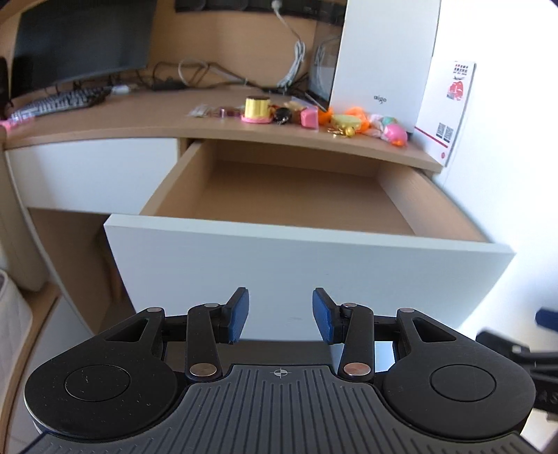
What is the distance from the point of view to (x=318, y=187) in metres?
0.527

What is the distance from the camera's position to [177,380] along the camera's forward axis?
55 millimetres

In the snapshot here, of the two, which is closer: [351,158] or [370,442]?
[370,442]

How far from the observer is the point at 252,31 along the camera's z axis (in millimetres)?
704

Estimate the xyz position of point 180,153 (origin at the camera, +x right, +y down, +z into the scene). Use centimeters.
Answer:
(-16.2, -12.7, 39.6)

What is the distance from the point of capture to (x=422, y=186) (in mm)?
420

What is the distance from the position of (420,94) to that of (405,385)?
0.609m

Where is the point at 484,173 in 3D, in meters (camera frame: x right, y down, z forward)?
(0.332, -0.090, 0.310)

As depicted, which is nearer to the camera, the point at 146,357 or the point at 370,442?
the point at 370,442

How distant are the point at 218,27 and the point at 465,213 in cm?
92.6

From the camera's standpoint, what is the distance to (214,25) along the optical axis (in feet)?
2.229

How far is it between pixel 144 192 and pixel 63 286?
1.833 ft

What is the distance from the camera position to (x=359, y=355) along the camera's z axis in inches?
2.57

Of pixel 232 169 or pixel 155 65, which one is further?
pixel 155 65

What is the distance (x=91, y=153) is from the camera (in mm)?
373

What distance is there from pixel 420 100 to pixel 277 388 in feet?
2.043

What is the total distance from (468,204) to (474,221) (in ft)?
0.109

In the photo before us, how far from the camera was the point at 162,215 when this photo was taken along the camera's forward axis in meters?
0.257

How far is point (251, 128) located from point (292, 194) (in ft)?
0.498

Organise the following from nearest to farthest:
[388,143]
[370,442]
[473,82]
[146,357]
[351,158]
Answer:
[370,442]
[146,357]
[473,82]
[388,143]
[351,158]

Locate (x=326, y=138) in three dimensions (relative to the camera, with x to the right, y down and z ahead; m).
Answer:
(0.081, -0.152, 0.405)

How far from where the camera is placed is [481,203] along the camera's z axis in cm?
32.1

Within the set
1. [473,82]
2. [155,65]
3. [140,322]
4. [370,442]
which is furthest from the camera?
[155,65]
